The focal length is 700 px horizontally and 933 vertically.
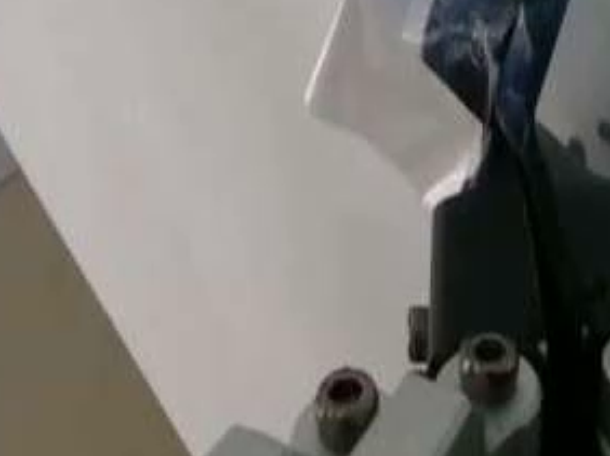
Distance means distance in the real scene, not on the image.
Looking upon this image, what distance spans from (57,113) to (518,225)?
0.658 meters

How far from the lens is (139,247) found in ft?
2.287

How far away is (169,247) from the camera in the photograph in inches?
25.25

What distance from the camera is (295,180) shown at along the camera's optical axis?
1.440 ft

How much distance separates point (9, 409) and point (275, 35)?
1.883 meters

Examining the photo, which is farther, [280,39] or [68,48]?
[68,48]

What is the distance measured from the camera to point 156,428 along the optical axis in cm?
212.3

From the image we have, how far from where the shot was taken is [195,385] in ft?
2.441

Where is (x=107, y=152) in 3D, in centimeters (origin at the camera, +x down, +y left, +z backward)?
(-5.2, 16.9, -66.0)

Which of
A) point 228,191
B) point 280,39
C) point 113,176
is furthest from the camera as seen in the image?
point 113,176

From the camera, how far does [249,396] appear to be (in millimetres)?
641

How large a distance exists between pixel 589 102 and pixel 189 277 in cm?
48.2

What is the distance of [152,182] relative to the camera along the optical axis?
0.613 meters

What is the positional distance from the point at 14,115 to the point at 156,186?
29.0 cm

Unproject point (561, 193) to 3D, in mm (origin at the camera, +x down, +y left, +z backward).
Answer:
(-4, -45, -117)

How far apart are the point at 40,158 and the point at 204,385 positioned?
266mm

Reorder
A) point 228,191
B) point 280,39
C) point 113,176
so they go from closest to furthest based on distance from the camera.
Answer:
point 280,39
point 228,191
point 113,176

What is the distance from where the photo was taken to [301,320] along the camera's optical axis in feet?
1.662

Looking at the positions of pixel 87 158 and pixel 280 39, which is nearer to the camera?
pixel 280 39

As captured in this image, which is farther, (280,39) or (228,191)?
(228,191)

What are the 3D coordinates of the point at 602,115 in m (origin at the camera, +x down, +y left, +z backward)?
(-0.024, -0.085, -0.188)

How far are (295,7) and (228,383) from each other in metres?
0.362

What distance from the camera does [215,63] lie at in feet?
1.497
